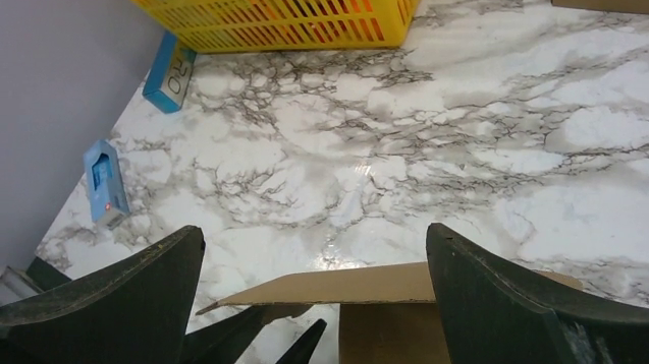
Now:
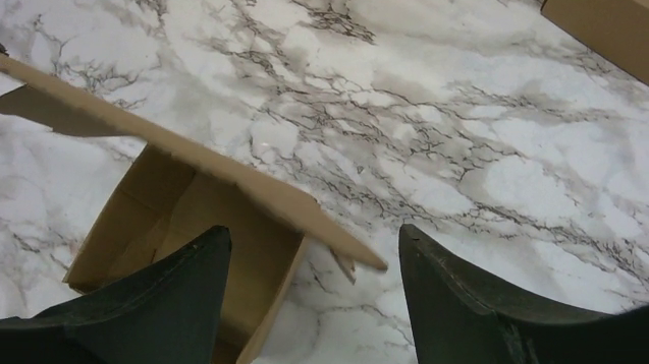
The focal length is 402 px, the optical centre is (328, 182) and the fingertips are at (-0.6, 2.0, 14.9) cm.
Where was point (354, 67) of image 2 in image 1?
[426, 100]
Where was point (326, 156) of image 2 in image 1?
[432, 167]
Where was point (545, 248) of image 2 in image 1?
[641, 164]
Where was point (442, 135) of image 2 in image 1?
[515, 118]
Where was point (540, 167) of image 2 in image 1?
[606, 108]
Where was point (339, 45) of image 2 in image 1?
[409, 90]
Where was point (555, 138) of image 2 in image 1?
[609, 83]
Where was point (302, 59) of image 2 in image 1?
[385, 111]
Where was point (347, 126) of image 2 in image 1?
[439, 141]
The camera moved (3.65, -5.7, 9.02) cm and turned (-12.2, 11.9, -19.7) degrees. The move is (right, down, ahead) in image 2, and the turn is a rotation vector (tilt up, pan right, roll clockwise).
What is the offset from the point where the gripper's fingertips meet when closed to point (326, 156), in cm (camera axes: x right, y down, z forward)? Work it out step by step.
Same point in image 1: (432, 167)
Lens distortion: small
Without the rotation = (432, 167) rotated by (12.2, -11.9, 19.7) degrees = (362, 105)
Disparity in y = 105 - 156 = -51 px
Pixels from centre = 105 - 182 = -77 px
Depth = (focal length × move down - pixels from centre × move ahead) / disparity = (402 × (-5.7) - (-77) × 9.02) / (-51) = (-2291.4 - (-694.54)) / (-51) = -1596.86 / (-51) = 31.3 cm
Right of the camera = (x - centre x) × depth / focal length = (326 - 328) × 31.3 / 402 = -0.2 cm
Down from the camera = (y - centre y) × depth / focal length = (156 - 182) × 31.3 / 402 = -2.0 cm
From the fingertips = (right, down, depth) - fingertips = (-0.2, -2.0, 31.3) - (-0.6, 2.0, 14.9) = (0.4, -4.0, 16.4) cm
Between the fingers? no
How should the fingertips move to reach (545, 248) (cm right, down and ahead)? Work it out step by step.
Same point in image 1: (641, 164)
Lens distortion: small
Without the rotation = (641, 164) rotated by (12.2, -11.9, 19.7) degrees = (530, 168)
Disparity in y = 168 - 248 = -80 px
Pixels from centre = 168 - 182 = -14 px
Depth = (focal length × move down - pixels from centre × move ahead) / disparity = (402 × (-5.7) - (-14) × 9.02) / (-80) = (-2291.4 - (-126.28)) / (-80) = -2165.12 / (-80) = 27.1 cm
Right of the camera = (x - centre x) × depth / focal length = (545 - 328) × 27.1 / 402 = 14.6 cm
Down from the camera = (y - centre y) × depth / focal length = (248 - 182) × 27.1 / 402 = 4.4 cm
From the fingertips = (right, down, depth) - fingertips = (14.6, 4.4, 27.1) - (-0.6, 2.0, 14.9) = (15.2, 2.4, 12.2) cm
Between the fingers? no
